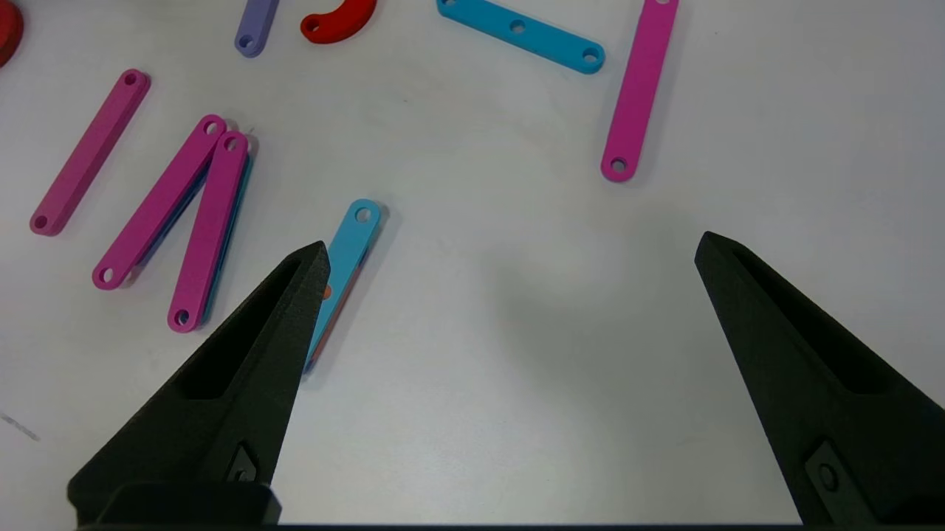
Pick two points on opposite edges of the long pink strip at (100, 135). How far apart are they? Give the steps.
Actual span ≈ 12.7 cm
Endpoints: (40, 234), (140, 72)
Span in pixels = √((140 - 40)² + (234 - 72)²) = 190 px
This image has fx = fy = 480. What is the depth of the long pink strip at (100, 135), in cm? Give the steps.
Depth = focal length · actual span / span in pixels = 480 · 12.7 / 190 = 32.1 cm
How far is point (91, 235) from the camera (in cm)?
31.6
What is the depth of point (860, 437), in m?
0.069
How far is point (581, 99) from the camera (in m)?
0.295
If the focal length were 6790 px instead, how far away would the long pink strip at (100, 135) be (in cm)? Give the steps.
Depth = focal length · actual span / span in pixels = 6790 · 12.7 / 190 = 453.9 cm
